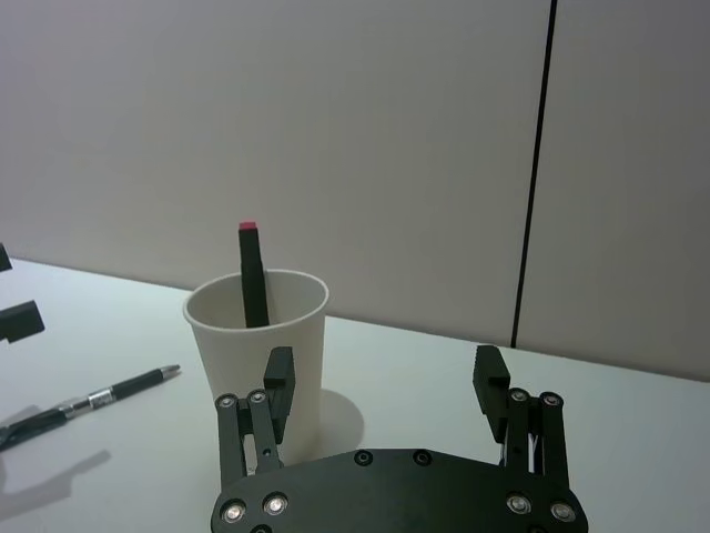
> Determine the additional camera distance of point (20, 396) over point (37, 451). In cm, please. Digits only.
5.7
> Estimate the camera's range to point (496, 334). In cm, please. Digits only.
42.8
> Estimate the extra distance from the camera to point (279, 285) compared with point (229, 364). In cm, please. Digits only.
6.6
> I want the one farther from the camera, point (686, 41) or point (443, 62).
point (443, 62)
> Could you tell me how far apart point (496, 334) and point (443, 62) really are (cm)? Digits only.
25.4
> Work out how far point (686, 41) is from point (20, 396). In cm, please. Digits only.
57.2
